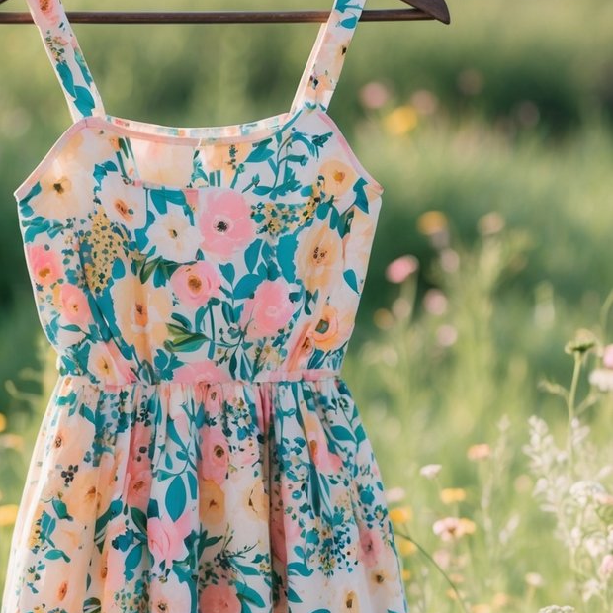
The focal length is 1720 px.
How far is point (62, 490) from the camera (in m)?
1.537
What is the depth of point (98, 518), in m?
1.556
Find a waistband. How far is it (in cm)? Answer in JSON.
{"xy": [208, 381], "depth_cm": 155.7}
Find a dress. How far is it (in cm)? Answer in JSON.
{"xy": [201, 541], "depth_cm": 157.4}
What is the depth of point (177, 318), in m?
1.546
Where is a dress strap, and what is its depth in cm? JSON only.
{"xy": [56, 35], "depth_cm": 155.0}
